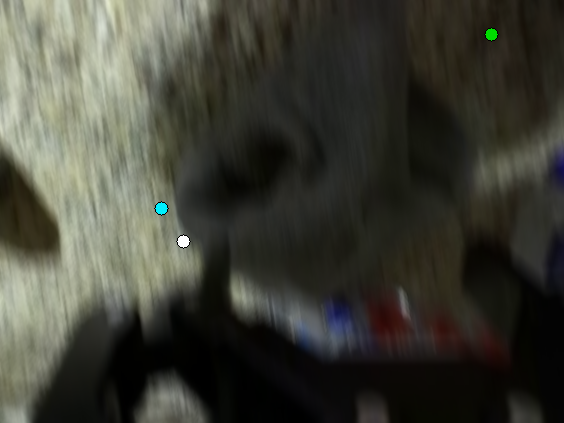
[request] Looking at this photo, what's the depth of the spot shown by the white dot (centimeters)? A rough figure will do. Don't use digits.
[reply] forty-three centimetres
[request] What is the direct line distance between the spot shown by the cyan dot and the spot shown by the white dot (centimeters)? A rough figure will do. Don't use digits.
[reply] four centimetres
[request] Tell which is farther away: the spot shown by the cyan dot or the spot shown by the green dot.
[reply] the spot shown by the cyan dot
